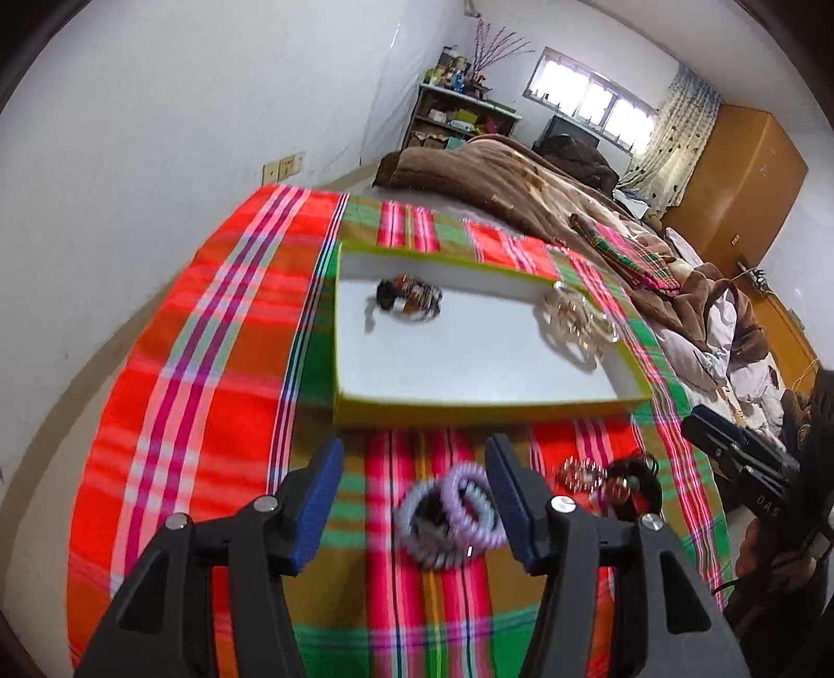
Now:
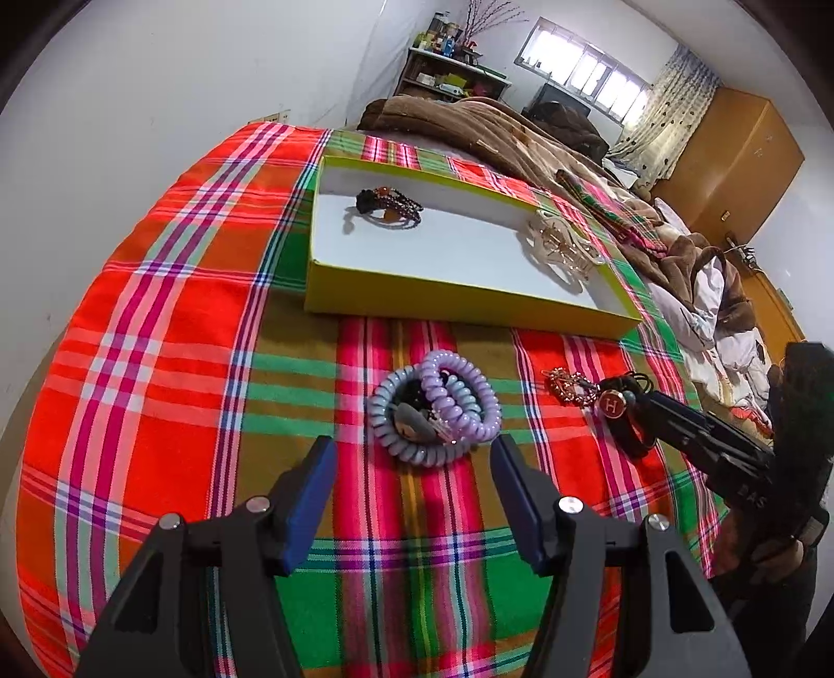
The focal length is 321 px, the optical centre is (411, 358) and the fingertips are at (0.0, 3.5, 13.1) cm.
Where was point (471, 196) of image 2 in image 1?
[489, 276]
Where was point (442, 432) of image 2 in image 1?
[459, 542]
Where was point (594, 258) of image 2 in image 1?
[609, 334]
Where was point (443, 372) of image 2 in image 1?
[461, 485]
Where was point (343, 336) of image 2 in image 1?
[369, 450]
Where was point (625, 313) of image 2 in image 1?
[637, 390]
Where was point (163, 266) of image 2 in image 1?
[189, 370]
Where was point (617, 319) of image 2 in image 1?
[629, 401]
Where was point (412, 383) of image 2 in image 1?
[434, 498]
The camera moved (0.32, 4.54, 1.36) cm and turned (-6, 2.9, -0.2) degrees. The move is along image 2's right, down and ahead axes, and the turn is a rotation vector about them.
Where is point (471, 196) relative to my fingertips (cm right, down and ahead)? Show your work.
Match in image 1: (489, 276)
Lens distortion: too large to triangulate
Estimated depth ≈ 27.6 cm
Right of the camera ≈ 5.8 cm
Down from the camera ≈ -15.5 cm
From the fingertips = (right, down, depth) - fingertips = (5.8, -15.5, 27.6) - (0.0, 3.5, 13.1) = (5.8, -19.0, 14.5) cm
Would the fingertips close on that exact spot? no
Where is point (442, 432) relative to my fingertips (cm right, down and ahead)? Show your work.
Match in image 1: (459, 542)
Lens distortion: too large to triangulate
Estimated depth ≈ 13.3 cm
Right of the camera = (x - centre x) · depth / focal length = (442 - 411) · 13.3 / 321 = 1.3 cm
Down from the camera = (y - centre y) · depth / focal length = (432 - 358) · 13.3 / 321 = 3.1 cm
From the fingertips = (right, down, depth) - fingertips = (1.3, 3.1, 13.3) - (0.0, 3.5, 13.1) = (1.3, -0.4, 0.2) cm
Would the fingertips close on that exact spot? yes
